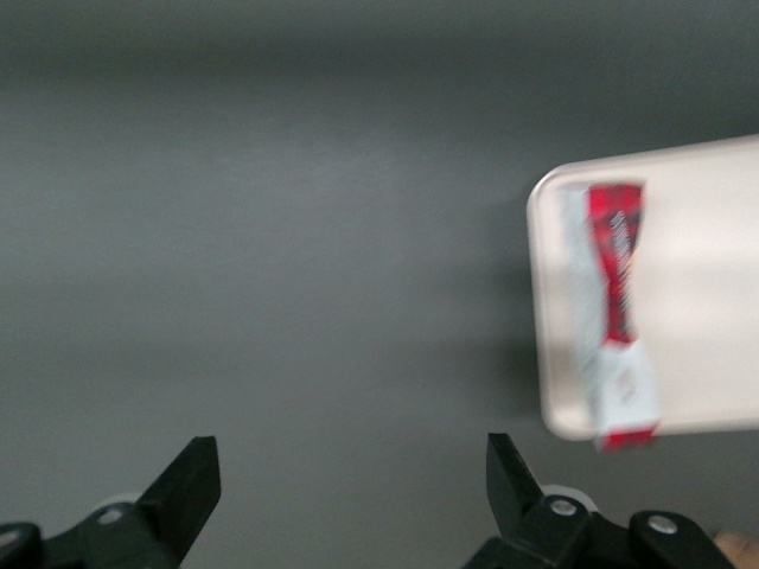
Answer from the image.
> Distance of the box at (613, 314) from the gripper fingertips, in inches?
10.7 in
> Distance of the tray at (700, 286) from the gripper fingertips, in inches?
15.9 in
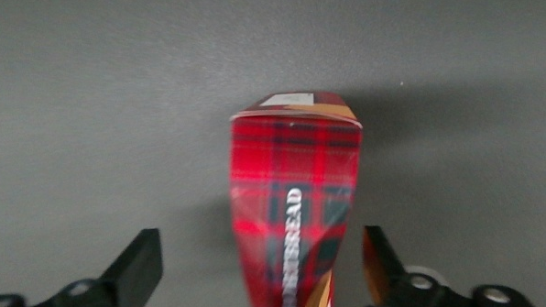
> Distance of the box at (296, 202) from the gripper fingertips, in inches?
2.3 in
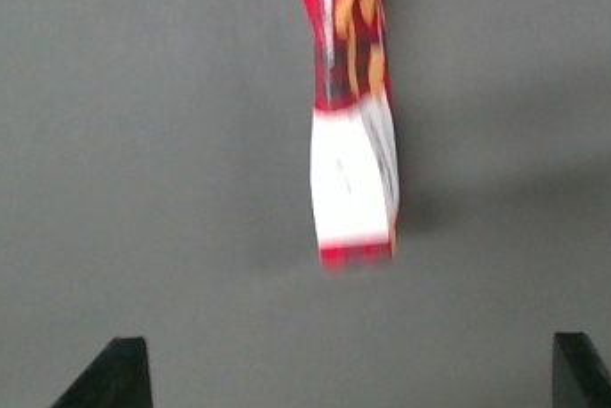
> Distance of the red cookie box at (346, 102) from the gripper fingertips, in inches?
8.8 in
